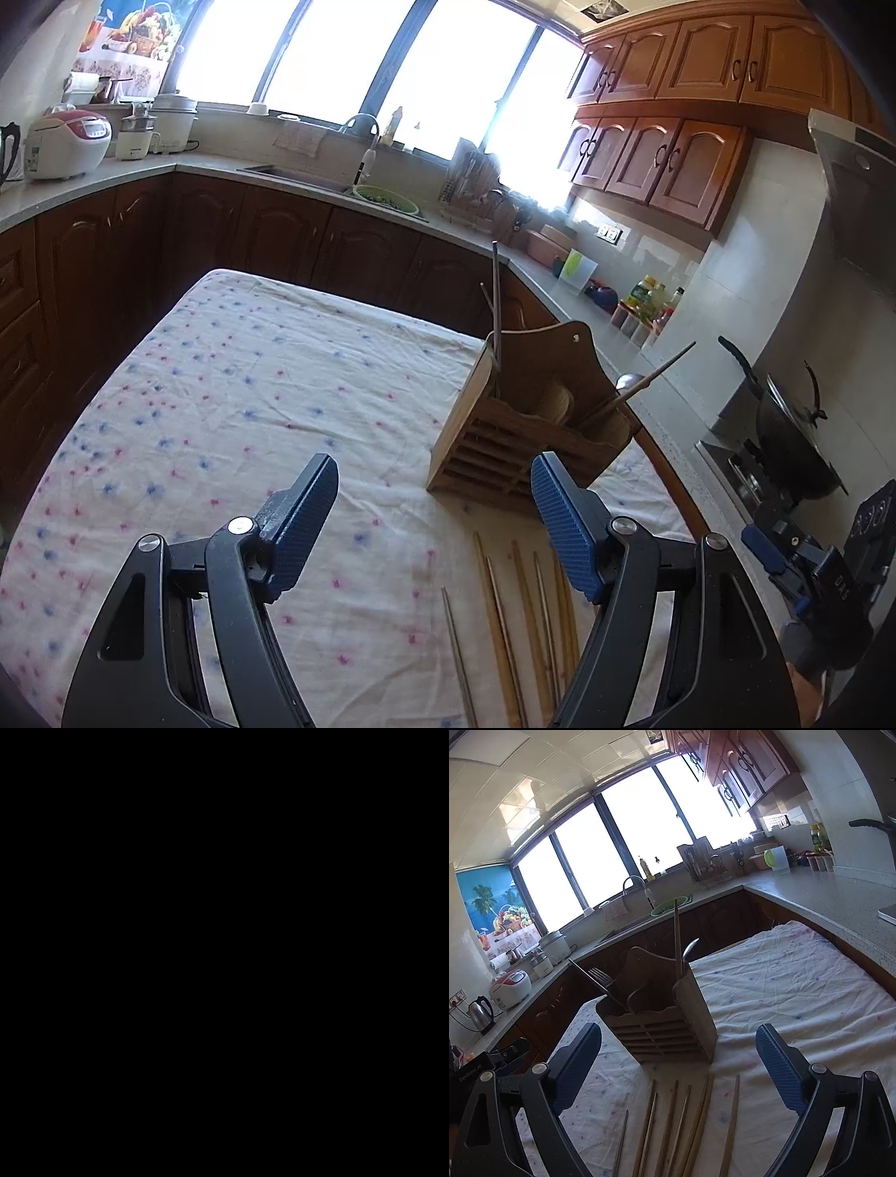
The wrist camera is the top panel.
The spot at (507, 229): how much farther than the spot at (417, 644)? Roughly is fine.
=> Something like 1.48 m.
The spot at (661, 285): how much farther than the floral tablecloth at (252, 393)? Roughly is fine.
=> Something like 0.84 m.
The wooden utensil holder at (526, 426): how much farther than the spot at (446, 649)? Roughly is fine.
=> Something like 0.08 m.
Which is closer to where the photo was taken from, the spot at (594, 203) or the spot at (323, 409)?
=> The spot at (323, 409) is nearer the lens.
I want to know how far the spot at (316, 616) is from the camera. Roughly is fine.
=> 0.17 m from the camera.
